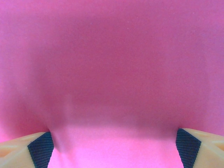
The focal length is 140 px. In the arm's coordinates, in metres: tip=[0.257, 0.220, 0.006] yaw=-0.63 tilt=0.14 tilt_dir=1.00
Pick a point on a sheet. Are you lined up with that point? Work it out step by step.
Sheet: pixel (112, 70)
Going straight down, the gripper lands at: (113, 136)
Gap right in the picture ≈ -0.001 m
Gap up in the picture ≈ 0.047 m
Picture right, in the arm's axes = (cos(yaw), sin(yaw)) = (cos(-0.63), sin(-0.63)) = (0.808, -0.589)
Picture up, in the arm's axes = (-sin(yaw), cos(yaw)) = (0.589, 0.808)
Move = gap right × picture right + gap up × picture up = -0.001 × (0.808, -0.589) + 0.047 × (0.589, 0.808) = (0.027, 0.039) m
New position = tip + move = (0.257, 0.220) + (0.027, 0.039) = (0.284, 0.259) m
Distance to move = √(0.027² + 0.039²) = 0.047 m
Lined up (within 0.02 m)? 0.047 ≥ 0.02, so no
